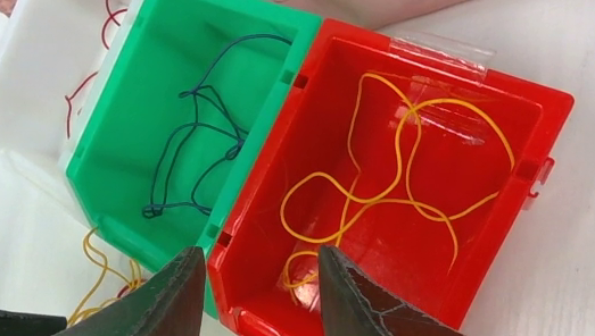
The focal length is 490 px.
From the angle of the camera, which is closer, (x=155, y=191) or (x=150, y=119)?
(x=150, y=119)

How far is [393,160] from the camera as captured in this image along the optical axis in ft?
0.983

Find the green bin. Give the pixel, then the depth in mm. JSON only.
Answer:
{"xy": [125, 151], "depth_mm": 324}

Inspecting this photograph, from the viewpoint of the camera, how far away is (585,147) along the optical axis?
0.269m

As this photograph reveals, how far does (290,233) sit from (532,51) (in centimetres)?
17.1

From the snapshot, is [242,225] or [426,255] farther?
[426,255]

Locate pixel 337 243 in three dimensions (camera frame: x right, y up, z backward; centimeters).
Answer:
(2.4, -4.6, -30.1)

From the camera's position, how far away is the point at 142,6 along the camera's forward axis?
11.97 inches

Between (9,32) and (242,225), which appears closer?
(242,225)

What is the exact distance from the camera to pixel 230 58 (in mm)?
360

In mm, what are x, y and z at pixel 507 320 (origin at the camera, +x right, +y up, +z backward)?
(112, -82, -264)

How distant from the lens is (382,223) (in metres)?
0.296

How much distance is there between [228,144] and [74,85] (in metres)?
0.160

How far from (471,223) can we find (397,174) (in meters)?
0.050

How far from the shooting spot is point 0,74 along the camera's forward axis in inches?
13.98

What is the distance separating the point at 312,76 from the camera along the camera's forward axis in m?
0.249

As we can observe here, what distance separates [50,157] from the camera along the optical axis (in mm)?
400

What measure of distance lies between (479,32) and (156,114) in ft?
0.690

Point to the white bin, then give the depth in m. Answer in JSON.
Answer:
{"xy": [40, 38], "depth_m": 0.370}

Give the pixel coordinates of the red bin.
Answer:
(467, 243)
